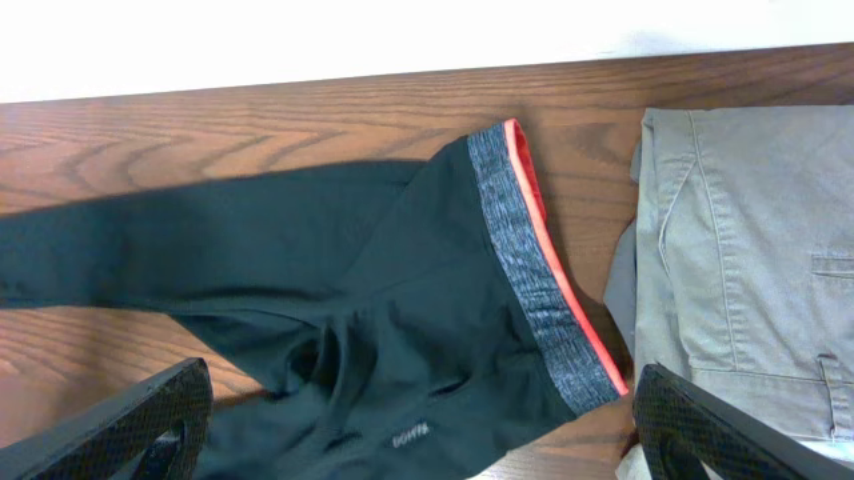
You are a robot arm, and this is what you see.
Question: side-to-side offset of the black garment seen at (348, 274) from fingertips
Answer: 75 millimeters to the left.

Question: Estimate the straight-line distance from the gripper tips to the waistband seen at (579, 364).
Answer: 280 millimeters.

Question: How much does the wrist need to advance for the fingertips to be even with the black garment?
Answer: 301 millimeters.

